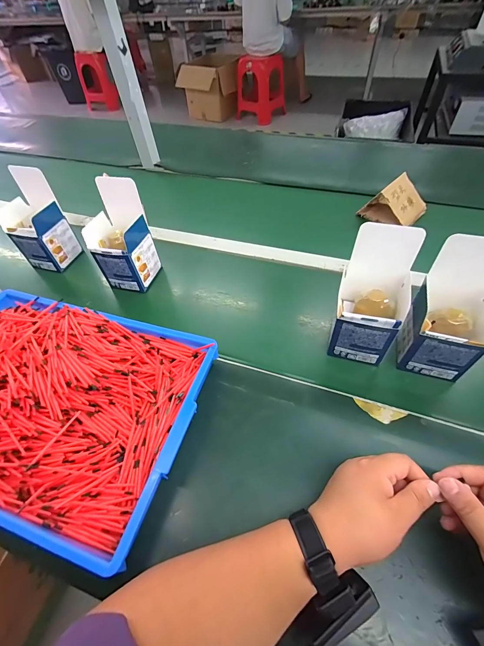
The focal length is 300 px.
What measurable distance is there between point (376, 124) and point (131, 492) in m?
2.546

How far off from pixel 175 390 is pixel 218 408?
0.220 feet

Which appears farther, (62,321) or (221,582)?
(62,321)

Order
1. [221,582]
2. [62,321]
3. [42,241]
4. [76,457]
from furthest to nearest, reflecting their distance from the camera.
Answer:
[42,241]
[62,321]
[76,457]
[221,582]

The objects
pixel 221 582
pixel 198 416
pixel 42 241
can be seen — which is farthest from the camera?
pixel 42 241

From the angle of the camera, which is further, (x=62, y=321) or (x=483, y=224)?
(x=483, y=224)

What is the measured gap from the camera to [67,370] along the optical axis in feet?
1.360

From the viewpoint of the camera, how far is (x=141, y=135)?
33.25 inches

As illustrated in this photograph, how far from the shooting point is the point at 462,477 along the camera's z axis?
0.293 metres

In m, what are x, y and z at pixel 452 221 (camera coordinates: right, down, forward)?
(0.617, -0.296, 0.875)

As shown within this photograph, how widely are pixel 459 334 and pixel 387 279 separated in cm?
11.5

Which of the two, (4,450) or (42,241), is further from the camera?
(42,241)

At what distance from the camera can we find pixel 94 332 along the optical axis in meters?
0.452

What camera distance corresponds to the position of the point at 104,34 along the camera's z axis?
0.679 metres

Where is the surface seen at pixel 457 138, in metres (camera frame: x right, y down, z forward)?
(1.260, -1.080, 1.747)

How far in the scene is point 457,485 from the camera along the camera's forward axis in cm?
28.6

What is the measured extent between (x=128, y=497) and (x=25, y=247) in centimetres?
54.7

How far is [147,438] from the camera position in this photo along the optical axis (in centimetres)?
39.6

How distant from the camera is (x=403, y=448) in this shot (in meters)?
0.379

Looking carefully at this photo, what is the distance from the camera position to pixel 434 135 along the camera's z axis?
5.659ft

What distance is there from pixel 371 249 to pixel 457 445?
0.900 ft

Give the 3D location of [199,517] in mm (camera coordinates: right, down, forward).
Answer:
(-50, 232, 355)

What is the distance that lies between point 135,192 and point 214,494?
0.492 metres
